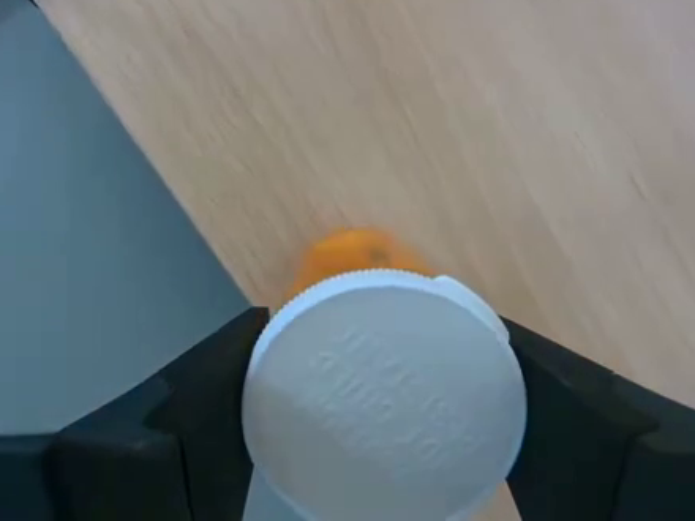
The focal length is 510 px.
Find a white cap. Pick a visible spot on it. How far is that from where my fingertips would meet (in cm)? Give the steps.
Where the fingertips would meet: at (371, 331), depth ≈ 11.0 cm
White cap: at (384, 397), depth ≈ 7.5 cm
Ahead = object depth - fingertip depth = 7.5 - 11.0 = -3.5 cm
Right of the fingertips ≈ -0.1 cm
Down from the fingertips ≈ 0.4 cm
Straight-line distance = sqrt(ahead^2 + right^2 + down^2) = sqrt((-3.5)^2 + (-0.1)^2 + 0.4^2) = 3.5 cm
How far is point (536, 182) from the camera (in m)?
0.15
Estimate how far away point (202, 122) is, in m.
0.14
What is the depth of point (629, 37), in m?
0.15
